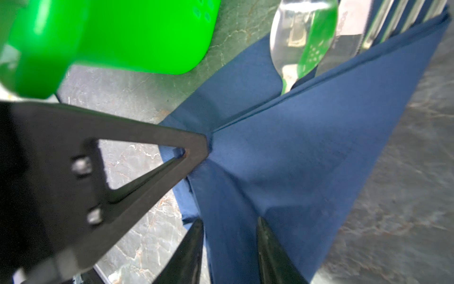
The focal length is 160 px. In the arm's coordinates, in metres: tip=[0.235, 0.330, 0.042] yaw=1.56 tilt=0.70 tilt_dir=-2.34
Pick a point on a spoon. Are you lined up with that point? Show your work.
Spoon: pixel (303, 28)
Where the gripper would land, going straight down: (248, 208)
Error right in the picture ≈ 0.038 m
Error up in the picture ≈ 0.110 m
Picture right, in the arm's axes = (cos(yaw), sin(yaw)) = (cos(1.56), sin(1.56)) = (0.011, 1.000)
Picture up, in the arm's axes = (-sin(yaw), cos(yaw)) = (-1.000, 0.011)
Move = error right · picture right + error up · picture up = 0.038 · (0.011, 1.000) + 0.110 · (-1.000, 0.011) = (-0.110, 0.039) m
Goal = tip + move = (0.235, 0.330) + (-0.110, 0.039) = (0.125, 0.369) m
Length of the move = √((-0.110)² + 0.039²) = 0.117 m
Lined up (within 0.02 m)? 0.117 ≥ 0.02, so no
